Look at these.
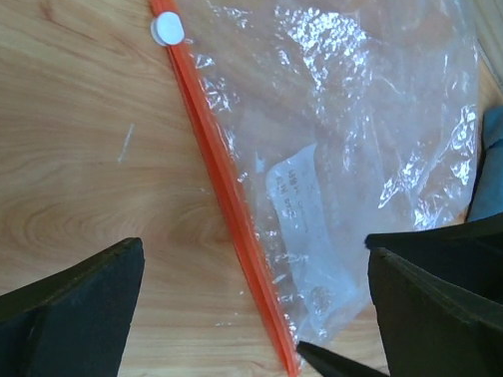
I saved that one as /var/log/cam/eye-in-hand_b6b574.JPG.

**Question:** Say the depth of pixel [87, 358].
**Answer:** 10.3 centimetres

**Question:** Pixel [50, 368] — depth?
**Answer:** 8.4 centimetres

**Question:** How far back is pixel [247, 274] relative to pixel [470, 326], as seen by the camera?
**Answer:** 18.2 centimetres

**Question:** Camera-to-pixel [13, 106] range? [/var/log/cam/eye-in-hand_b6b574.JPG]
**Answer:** 16.5 centimetres

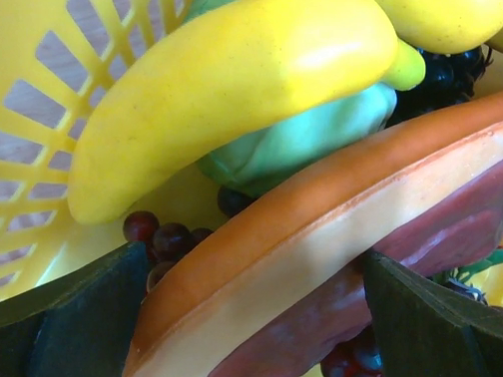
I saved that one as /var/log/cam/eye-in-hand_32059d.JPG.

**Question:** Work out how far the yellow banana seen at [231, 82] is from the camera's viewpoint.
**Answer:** 10.7 centimetres

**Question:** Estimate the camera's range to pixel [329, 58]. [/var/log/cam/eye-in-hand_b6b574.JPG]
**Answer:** 30.6 centimetres

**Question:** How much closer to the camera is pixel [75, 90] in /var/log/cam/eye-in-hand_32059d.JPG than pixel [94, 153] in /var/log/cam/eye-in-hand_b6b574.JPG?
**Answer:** 5.3 centimetres

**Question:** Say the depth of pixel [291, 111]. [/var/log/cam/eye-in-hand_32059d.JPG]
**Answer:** 11.4 centimetres

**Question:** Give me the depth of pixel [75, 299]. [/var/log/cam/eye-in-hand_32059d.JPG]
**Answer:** 9.1 centimetres

